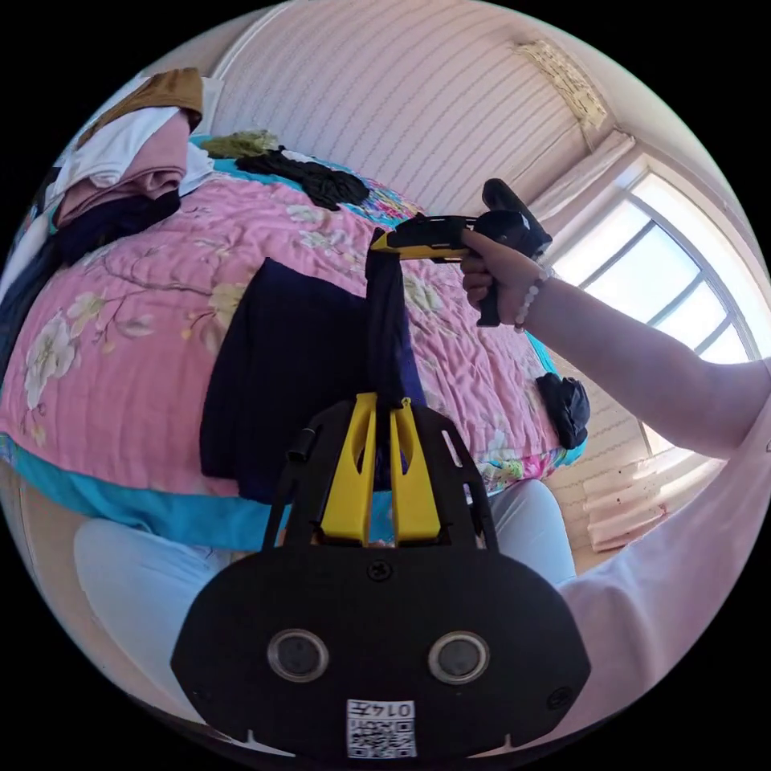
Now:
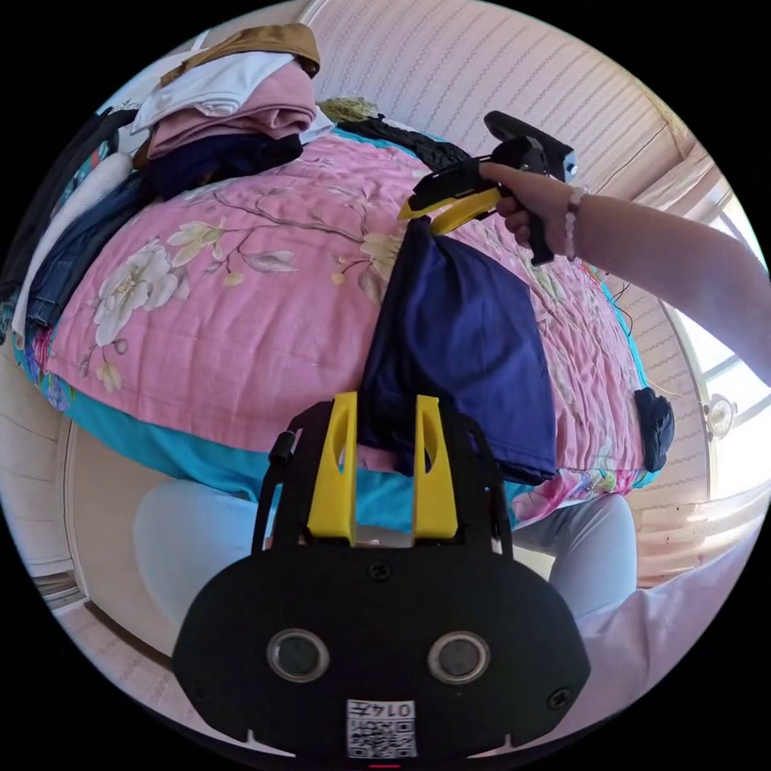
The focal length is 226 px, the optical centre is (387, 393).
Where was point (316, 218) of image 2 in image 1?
[174, 277]
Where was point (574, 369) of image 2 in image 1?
[446, 374]
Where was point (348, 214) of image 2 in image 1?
[203, 269]
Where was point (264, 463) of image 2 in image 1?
[143, 498]
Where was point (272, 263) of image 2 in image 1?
[136, 328]
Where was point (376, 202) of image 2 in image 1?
[234, 250]
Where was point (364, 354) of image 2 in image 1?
[201, 399]
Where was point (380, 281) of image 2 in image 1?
[220, 331]
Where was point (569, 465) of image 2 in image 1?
hidden
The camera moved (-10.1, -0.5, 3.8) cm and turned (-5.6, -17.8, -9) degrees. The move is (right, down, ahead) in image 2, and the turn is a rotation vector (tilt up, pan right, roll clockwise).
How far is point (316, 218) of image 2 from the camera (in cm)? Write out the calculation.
Same point in image 1: (174, 277)
Lens distortion: too large to triangulate
Depth ≈ 21.9 cm
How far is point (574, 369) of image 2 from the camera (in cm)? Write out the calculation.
Same point in image 1: (446, 374)
Lens distortion: too large to triangulate
Depth ≈ 32.8 cm
